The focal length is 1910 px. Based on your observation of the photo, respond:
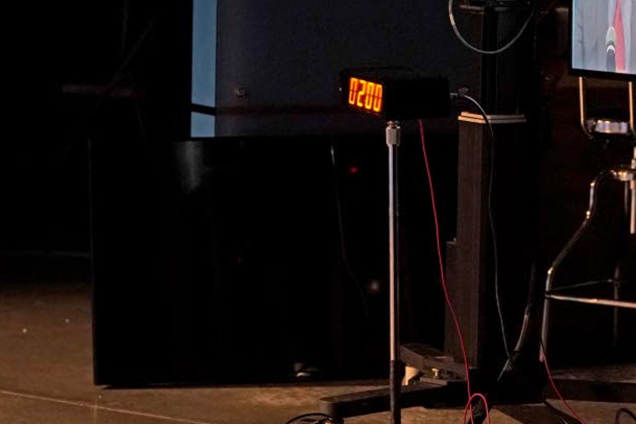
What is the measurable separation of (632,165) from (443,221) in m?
0.63

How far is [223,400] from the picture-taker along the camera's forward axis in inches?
224

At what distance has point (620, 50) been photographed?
190 inches

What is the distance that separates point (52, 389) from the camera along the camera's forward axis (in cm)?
576

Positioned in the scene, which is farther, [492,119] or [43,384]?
[43,384]

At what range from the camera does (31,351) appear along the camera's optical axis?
6308mm

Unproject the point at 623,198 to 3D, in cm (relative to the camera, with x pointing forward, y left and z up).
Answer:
(625, -100, 4)

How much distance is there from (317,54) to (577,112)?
3.05 ft

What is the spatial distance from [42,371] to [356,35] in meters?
1.44

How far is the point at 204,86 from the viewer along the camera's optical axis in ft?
19.9

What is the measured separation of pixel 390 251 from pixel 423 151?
540 mm

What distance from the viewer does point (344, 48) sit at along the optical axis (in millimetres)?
6051

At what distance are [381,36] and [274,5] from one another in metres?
0.36

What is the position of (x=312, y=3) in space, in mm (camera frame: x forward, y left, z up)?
(6018, 18, 660)

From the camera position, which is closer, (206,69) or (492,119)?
(492,119)

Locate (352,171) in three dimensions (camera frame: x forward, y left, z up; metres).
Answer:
(5.99, -0.11, 0.13)

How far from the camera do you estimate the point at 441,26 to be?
611 cm

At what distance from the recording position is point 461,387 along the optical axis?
16.3 ft

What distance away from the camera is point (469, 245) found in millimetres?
5029

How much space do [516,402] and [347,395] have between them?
1.44 ft
